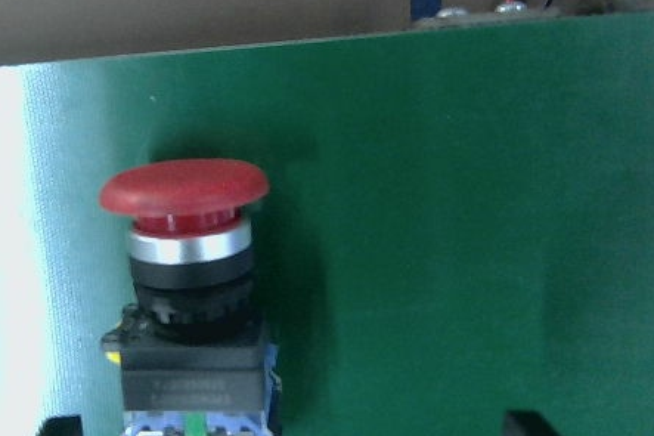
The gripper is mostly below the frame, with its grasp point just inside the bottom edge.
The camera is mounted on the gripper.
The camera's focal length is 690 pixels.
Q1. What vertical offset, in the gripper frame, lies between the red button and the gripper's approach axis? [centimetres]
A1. Up: 5.5 cm

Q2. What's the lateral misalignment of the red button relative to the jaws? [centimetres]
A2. Left: 2.5 cm

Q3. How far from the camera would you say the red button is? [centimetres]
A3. 15.4 cm

